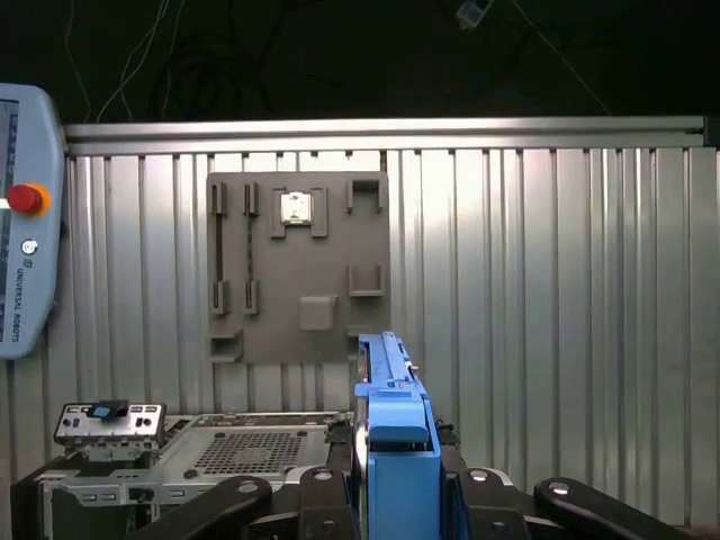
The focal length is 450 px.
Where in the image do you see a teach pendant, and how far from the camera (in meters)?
(23, 225), 0.468 meters

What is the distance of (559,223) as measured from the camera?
516mm

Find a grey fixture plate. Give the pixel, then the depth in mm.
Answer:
(298,264), 502 mm

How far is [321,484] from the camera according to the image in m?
0.107

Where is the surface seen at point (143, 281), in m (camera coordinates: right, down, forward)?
(-0.248, 0.007, 0.509)

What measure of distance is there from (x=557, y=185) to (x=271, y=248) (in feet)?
1.107

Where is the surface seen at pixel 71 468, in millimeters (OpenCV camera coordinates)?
(-242, 162, 369)

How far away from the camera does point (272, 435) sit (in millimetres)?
436

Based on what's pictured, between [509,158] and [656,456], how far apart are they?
39.5 centimetres

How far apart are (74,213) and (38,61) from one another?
1.184 meters

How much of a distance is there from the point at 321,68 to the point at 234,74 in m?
0.257

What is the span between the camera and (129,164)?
0.505 meters

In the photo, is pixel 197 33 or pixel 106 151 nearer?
pixel 106 151

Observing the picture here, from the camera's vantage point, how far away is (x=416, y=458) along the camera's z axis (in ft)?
0.418

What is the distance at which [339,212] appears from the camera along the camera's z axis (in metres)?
0.502

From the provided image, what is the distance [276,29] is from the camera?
4.268ft

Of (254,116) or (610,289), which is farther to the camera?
(254,116)

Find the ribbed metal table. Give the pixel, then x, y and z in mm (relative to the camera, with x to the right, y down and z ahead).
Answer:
(540,282), at (210, 9, 517)

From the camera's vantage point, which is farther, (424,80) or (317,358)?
(424,80)

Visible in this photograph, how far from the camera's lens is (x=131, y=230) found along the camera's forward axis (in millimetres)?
507

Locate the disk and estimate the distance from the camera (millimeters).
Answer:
[394,428], 130 millimeters
